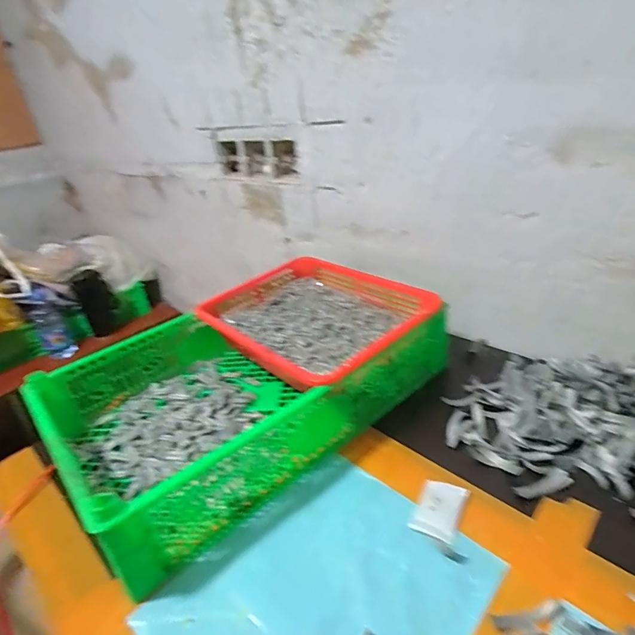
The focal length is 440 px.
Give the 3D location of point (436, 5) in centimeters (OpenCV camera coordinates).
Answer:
(14.4, -37.5, 53.1)

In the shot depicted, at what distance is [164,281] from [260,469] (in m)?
1.057

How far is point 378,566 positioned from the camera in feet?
1.272

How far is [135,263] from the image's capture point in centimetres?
139.0

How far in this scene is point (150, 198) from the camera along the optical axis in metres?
1.222

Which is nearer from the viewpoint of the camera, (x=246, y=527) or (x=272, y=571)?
(x=272, y=571)

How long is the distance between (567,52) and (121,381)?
663mm

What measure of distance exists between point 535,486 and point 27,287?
120.5 centimetres

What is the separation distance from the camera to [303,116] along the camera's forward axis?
0.748m

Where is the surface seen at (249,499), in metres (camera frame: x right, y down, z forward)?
(-0.070, 0.187, 0.452)

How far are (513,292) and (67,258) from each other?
1.214 meters

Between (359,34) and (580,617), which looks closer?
(580,617)

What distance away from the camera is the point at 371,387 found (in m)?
0.545

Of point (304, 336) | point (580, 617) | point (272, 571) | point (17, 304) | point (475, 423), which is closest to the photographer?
point (580, 617)

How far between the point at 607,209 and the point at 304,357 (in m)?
0.405

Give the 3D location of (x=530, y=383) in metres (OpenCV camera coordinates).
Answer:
(0.270, 0.084, 0.558)

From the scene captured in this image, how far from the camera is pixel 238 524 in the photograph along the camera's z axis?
0.436 meters

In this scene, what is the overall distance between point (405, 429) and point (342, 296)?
240 millimetres

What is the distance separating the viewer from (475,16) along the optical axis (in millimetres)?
509

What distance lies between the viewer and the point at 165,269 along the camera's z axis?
1.360 metres

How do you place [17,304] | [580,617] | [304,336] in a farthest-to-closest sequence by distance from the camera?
[17,304] > [304,336] > [580,617]

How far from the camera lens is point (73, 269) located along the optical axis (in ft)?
4.253

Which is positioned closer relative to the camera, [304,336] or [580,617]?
[580,617]
